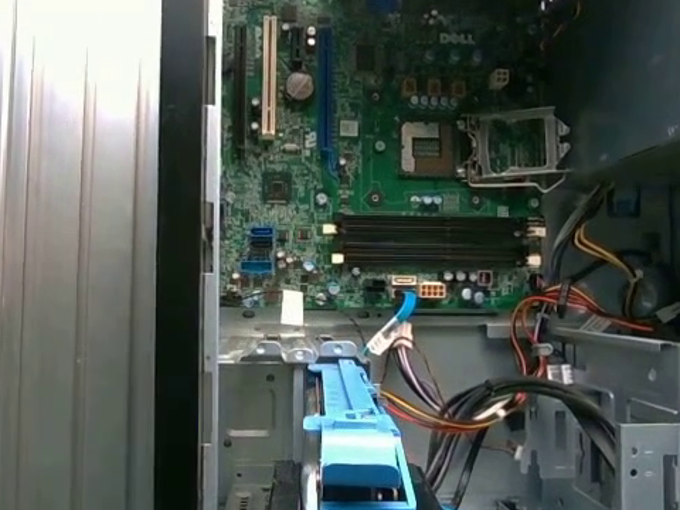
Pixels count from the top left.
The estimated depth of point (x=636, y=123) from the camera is 332 millimetres.
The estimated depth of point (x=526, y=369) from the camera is 401 millimetres.
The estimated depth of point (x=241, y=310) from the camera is 397 millimetres.
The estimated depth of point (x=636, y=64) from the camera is 332 millimetres.
